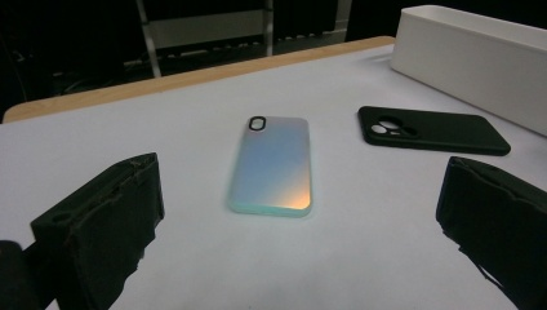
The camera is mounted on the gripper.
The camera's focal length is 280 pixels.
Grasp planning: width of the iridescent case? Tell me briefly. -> For the iridescent case, the width is 7.4 cm.
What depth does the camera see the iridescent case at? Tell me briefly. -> From the viewpoint of this photo, the iridescent case is 27.8 cm away.
